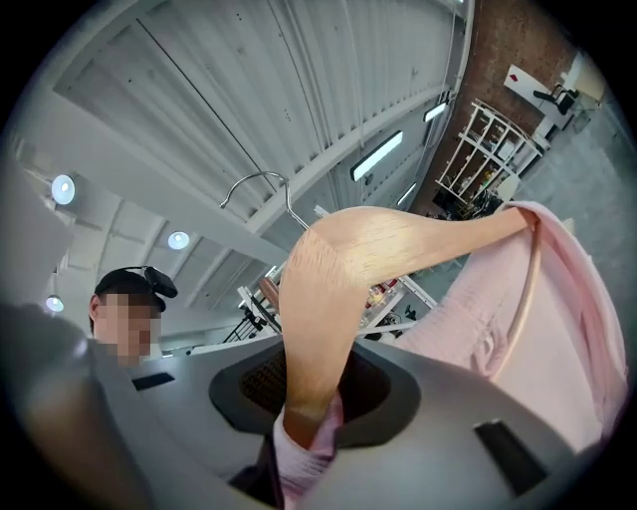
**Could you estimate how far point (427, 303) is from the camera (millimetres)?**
502 millimetres

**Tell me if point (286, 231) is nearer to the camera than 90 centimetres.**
no

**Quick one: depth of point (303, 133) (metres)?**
1.198 metres

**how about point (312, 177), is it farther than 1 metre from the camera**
yes

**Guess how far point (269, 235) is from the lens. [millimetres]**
1901 millimetres

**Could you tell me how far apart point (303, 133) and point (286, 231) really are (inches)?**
49.5 inches

